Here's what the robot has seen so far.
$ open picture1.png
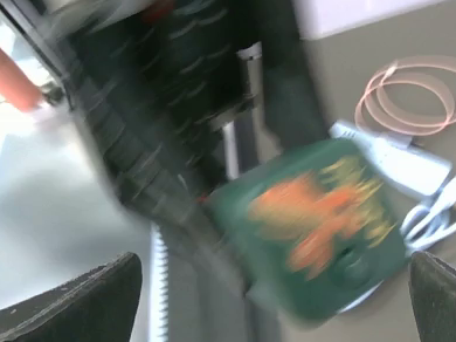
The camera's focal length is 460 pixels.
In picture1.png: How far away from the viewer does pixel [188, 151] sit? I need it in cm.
Estimated at 23.3 centimetres.

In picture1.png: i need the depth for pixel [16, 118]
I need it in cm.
The camera is 96.7 centimetres from pixel [16, 118].

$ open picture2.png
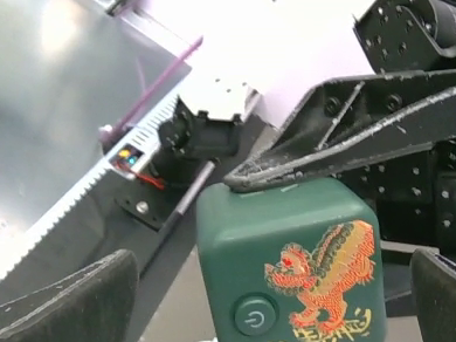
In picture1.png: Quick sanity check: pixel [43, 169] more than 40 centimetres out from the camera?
yes

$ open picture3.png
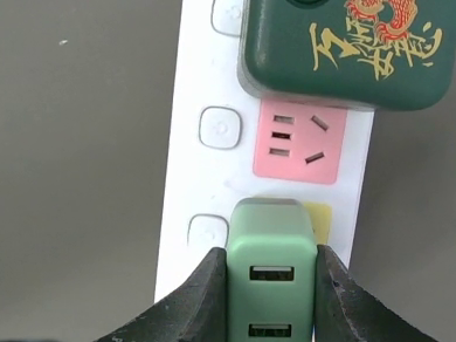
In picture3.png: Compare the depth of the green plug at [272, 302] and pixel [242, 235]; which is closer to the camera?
the green plug at [272, 302]

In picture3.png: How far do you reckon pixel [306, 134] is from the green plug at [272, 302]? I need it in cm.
Estimated: 9.1 centimetres.

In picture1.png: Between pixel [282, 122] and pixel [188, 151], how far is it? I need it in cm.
The distance is about 4.9 centimetres.

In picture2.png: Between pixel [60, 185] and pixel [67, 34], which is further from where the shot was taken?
It would be pixel [67, 34].

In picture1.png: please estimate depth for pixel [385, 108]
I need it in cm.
Depth: 65.0 centimetres.

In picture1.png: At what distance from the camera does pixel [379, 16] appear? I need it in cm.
Somewhere near 84.0 centimetres.

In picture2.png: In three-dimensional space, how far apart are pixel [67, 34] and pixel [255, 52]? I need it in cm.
Straight line: 39.1 centimetres.

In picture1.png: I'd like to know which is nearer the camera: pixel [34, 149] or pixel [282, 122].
That's pixel [282, 122].

